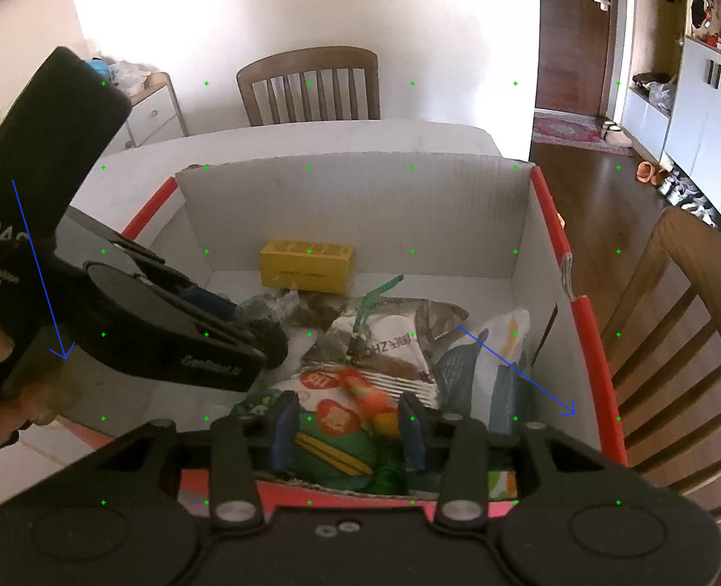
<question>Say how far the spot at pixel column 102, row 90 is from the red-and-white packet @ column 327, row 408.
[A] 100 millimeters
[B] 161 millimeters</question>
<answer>B</answer>
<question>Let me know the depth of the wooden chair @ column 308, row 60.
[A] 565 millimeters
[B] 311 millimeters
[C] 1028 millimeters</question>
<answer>C</answer>
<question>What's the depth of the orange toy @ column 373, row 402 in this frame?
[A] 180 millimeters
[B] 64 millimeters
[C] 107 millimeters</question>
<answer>A</answer>
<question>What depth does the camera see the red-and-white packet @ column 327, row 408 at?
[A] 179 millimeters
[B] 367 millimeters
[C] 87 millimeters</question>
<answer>A</answer>
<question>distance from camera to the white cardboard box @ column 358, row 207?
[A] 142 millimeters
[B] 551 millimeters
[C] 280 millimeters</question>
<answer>C</answer>
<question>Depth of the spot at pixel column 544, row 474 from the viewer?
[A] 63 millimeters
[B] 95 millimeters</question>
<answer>A</answer>
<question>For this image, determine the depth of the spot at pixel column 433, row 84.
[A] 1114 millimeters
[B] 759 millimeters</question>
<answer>A</answer>
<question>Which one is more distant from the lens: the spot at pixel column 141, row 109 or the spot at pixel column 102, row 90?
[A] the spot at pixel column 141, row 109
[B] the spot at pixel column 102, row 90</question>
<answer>A</answer>
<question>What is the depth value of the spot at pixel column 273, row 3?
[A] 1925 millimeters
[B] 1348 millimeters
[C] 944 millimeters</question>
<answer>C</answer>
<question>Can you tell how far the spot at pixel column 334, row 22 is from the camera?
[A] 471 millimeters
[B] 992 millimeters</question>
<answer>B</answer>
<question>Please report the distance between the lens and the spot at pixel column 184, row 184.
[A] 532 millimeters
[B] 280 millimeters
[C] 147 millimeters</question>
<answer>B</answer>
